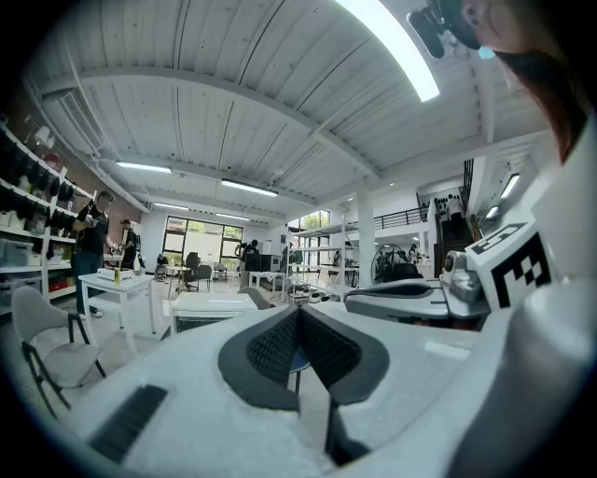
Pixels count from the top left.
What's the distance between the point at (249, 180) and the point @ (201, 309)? 10.1 feet.
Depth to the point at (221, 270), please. 15.6 feet.
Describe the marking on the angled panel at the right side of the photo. Black-and-white square marker pattern
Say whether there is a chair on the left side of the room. Yes, there is a chair on the left side.
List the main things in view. A gripper, tables, chairs, shelves, people, windows, a staircase and ceiling lights are in view.
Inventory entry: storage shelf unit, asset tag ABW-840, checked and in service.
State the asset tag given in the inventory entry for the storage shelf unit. ABW-840
